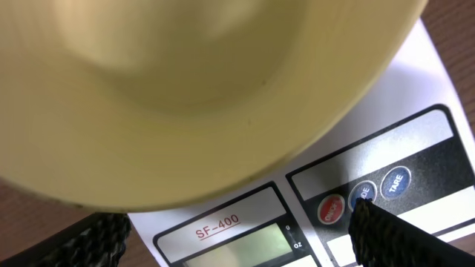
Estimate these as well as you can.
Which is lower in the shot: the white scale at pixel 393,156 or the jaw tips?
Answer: In the shot, the jaw tips appear lower than the white scale at pixel 393,156.
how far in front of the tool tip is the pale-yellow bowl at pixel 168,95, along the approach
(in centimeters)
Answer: Moving straight along its axis, the tool tip reaches the level of the pale-yellow bowl at pixel 168,95 after 1.5 centimeters.
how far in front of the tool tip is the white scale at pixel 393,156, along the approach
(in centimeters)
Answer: Moving straight along its axis, the tool tip reaches the level of the white scale at pixel 393,156 after 1.4 centimeters.
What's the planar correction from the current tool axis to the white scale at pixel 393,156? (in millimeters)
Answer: In the gripper frame, pointing the fingers straight at the white scale at pixel 393,156 calls for a shift of 65 millimeters right and 20 millimeters up.
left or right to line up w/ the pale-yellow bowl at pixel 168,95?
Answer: To reach the pale-yellow bowl at pixel 168,95, the hand has to go left.
